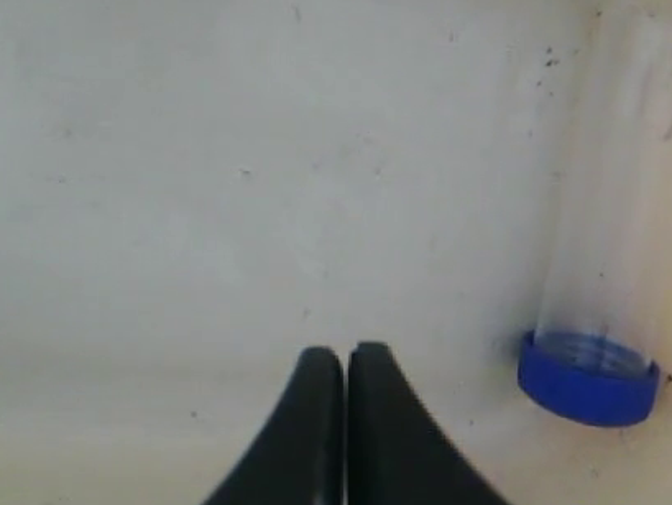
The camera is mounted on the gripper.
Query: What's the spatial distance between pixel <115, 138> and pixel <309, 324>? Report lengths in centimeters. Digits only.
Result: 6.7
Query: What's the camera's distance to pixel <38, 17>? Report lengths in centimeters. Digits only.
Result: 17.6
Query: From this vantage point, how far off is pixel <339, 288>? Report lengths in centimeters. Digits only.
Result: 20.9
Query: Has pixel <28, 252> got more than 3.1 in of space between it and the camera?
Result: yes
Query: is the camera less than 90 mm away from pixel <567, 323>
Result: no
